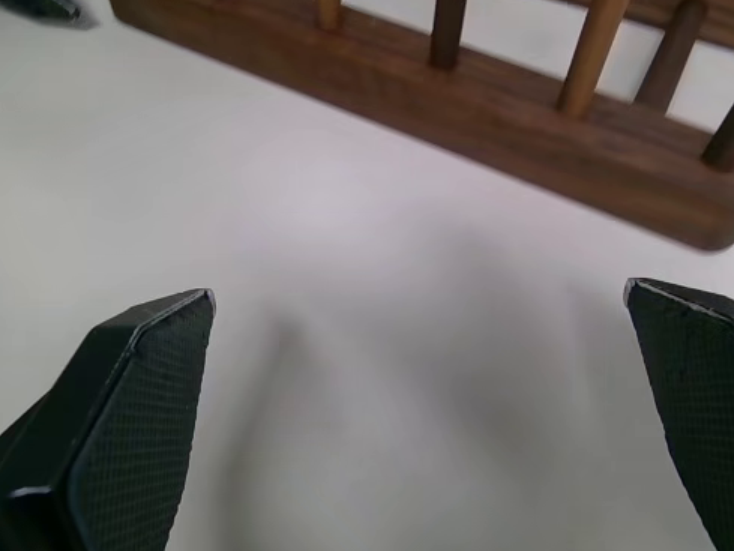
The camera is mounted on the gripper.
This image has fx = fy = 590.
3D distance between the surface at (691, 162) and the surface at (183, 334) (inches) = 5.1
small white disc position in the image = Small white disc not visible.
depth to the rack at (451, 75) (inches) = 6.6
